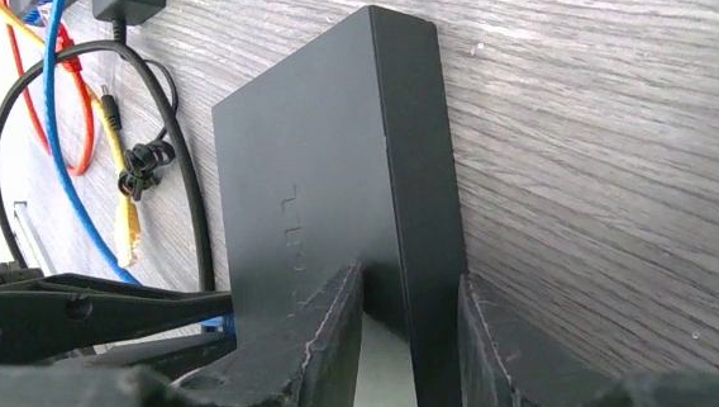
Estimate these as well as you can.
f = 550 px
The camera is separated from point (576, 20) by 125 millimeters.
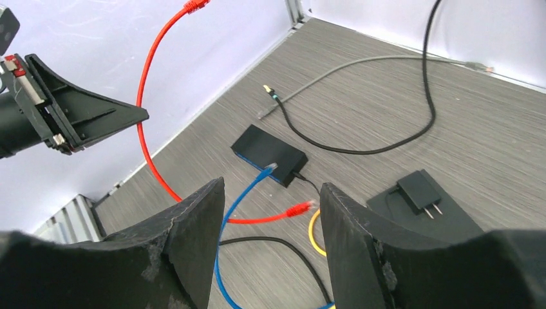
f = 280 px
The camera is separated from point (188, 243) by 90 millimeters.
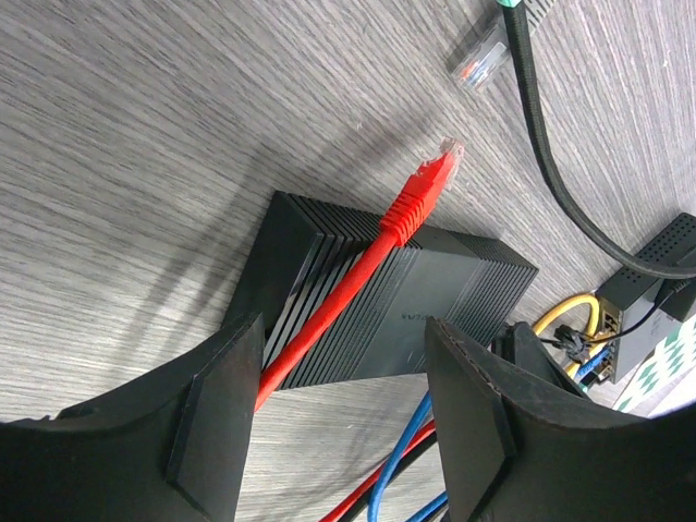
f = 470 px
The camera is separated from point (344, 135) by 158 millimeters.
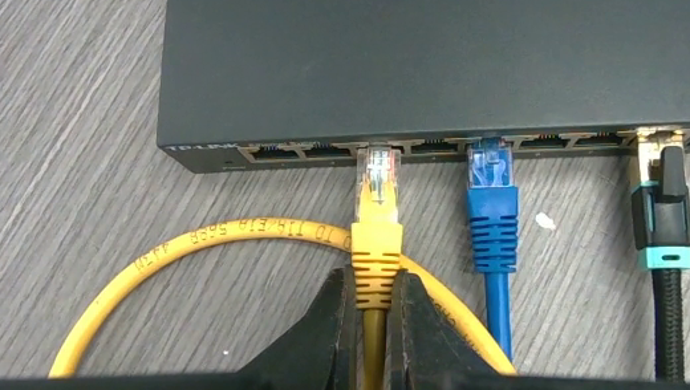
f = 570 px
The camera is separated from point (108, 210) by 177 millimeters.
